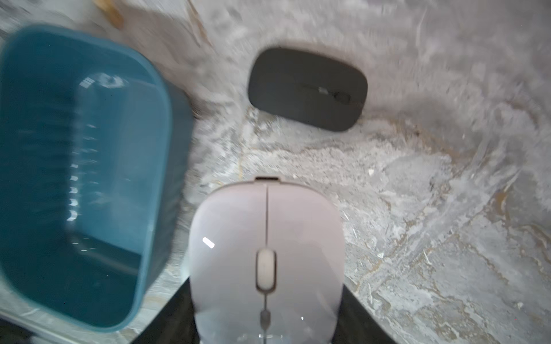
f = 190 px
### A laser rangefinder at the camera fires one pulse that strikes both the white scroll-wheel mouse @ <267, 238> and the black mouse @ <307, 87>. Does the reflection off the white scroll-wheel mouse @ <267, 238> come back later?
no

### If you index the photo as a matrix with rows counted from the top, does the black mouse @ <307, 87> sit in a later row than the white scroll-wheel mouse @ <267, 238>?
no

